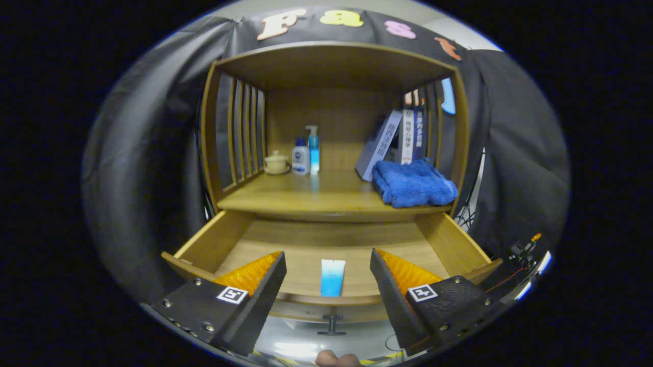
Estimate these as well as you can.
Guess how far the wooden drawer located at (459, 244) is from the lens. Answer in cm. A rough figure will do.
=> about 24 cm
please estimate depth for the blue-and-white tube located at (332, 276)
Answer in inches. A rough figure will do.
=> about 11 in
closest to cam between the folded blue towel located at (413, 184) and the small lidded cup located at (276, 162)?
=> the folded blue towel
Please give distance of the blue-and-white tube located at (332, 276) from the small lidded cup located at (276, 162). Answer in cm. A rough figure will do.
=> about 42 cm
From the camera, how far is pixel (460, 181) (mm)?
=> about 279 mm
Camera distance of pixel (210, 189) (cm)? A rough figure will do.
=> about 29 cm
